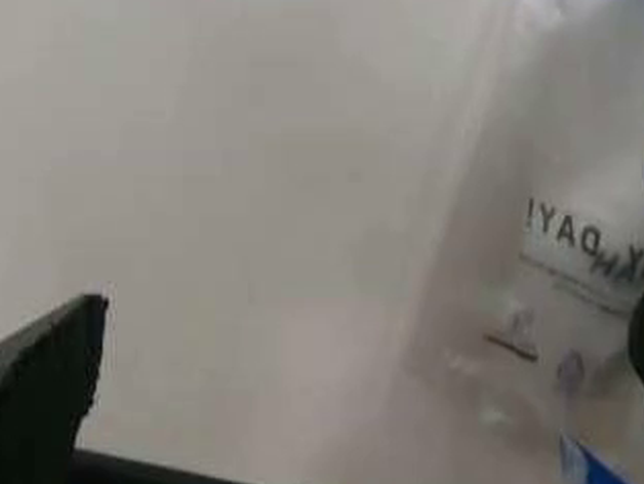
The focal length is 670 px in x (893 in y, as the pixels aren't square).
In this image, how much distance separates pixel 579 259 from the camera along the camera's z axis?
0.444 meters

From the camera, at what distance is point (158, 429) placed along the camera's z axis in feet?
1.774

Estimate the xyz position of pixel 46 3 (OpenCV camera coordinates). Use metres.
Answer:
(-0.164, -0.106, 0.401)

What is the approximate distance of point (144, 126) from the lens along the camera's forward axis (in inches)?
17.04

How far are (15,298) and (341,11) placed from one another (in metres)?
0.284

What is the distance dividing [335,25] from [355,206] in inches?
3.72

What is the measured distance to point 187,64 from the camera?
418 millimetres

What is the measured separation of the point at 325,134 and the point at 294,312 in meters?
0.110

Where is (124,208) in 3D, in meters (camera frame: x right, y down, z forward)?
(-0.136, -0.017, 0.457)

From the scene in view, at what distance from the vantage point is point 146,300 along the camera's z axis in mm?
488

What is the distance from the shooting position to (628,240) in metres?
0.435

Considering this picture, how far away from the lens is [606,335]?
45.9cm

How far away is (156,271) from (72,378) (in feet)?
1.227

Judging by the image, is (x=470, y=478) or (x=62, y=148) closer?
(x=62, y=148)

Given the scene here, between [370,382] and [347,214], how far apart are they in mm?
117

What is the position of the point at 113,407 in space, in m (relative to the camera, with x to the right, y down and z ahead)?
(-0.169, 0.101, 0.530)

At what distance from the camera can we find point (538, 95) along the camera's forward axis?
411 mm

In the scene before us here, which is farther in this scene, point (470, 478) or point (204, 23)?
point (470, 478)

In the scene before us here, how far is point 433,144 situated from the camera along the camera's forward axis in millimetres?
442

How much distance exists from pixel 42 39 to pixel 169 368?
20.3 cm
